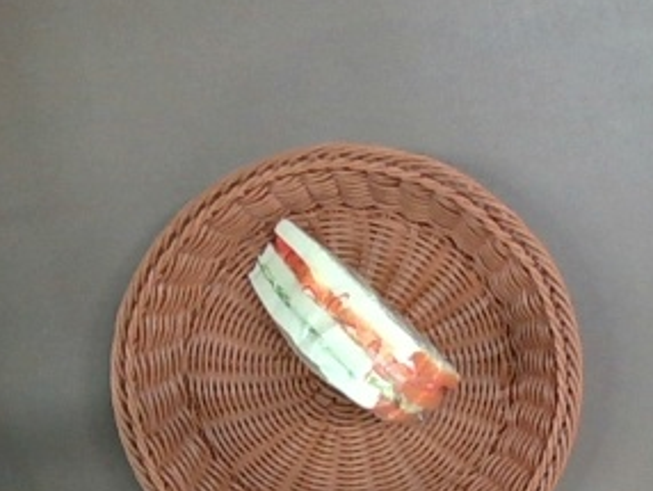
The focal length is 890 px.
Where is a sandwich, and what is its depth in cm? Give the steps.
Pixel: (352, 323)
Edge pixels: (261, 255), (428, 410)
Span in pixels = √((428 − 261)² + (410 − 255)²) = 228 px
Actual span ≈ 14.3 cm
Distance from the camera = focal length × actual span ÷ span in pixels = 890 × 14.3 ÷ 228 = 55.8 cm
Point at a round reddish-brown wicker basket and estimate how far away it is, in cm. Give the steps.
Pixel: (224, 460)
Edge pixels: (110, 374), (581, 374)
Span in pixels = 581 − 110 = 471 px
Actual span ≈ 29.1 cm
Distance from the camera = focal length × actual span ÷ span in pixels = 890 × 29.1 ÷ 471 = 55.0 cm
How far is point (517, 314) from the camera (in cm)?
55.9
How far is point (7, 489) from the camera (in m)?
0.619
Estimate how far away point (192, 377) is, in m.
0.588
